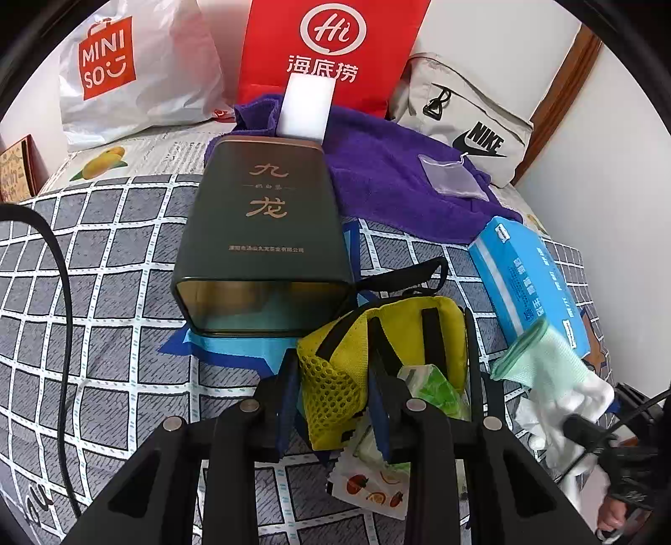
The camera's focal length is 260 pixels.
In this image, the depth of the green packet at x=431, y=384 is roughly 10.5 centimetres.
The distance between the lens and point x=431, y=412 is 7.1 centimetres.
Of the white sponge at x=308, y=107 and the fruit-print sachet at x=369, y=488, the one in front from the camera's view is the fruit-print sachet.
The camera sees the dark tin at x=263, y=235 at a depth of 10.7 centimetres.
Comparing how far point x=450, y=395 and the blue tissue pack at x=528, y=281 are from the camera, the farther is the blue tissue pack at x=528, y=281.
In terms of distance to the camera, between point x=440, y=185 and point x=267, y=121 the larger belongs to point x=440, y=185.
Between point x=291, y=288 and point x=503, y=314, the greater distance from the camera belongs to point x=503, y=314.
